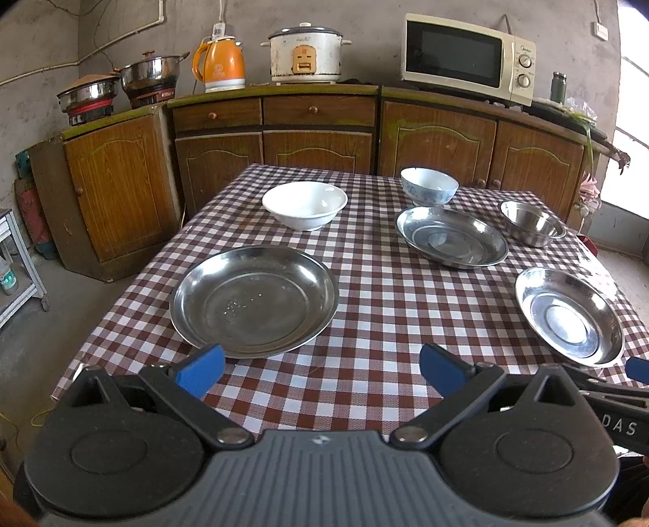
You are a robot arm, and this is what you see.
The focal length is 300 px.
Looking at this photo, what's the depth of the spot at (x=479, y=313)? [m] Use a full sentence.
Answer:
Looking through the camera, the spot at (x=479, y=313) is about 0.369 m away.
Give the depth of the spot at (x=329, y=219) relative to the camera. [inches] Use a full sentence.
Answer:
The spot at (x=329, y=219) appears at a camera distance of 20.1 in.
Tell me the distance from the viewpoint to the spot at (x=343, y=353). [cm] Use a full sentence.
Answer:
The distance from the camera to the spot at (x=343, y=353) is 32.2 cm.
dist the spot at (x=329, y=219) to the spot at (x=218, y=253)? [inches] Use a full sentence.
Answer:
distance from the spot at (x=329, y=219) to the spot at (x=218, y=253) is roughly 7.7 in
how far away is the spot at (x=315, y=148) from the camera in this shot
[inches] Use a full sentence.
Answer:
The spot at (x=315, y=148) lies at roughly 36.7 in from the camera.
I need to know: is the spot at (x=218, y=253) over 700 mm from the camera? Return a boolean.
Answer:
false
